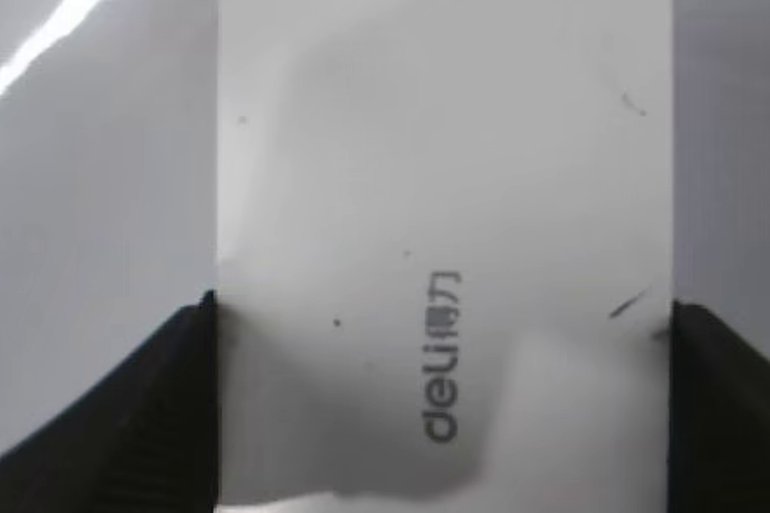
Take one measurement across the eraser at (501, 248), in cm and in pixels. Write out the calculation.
Actual size ≈ 6.0 cm
Opposite edges: (217, 248), (672, 248)
Apparent size = 672 - 217 = 455 px
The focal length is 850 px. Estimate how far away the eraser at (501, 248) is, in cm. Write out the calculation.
Depth = focal length × actual size / apparent size = 850 × 6.0 / 455 = 11.2 cm
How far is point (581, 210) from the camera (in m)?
0.112
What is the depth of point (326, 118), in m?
0.113
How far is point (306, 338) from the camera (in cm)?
11.2
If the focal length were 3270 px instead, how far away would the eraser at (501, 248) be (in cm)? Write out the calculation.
Depth = focal length × actual size / apparent size = 3270 × 6.0 / 455 = 43.1 cm
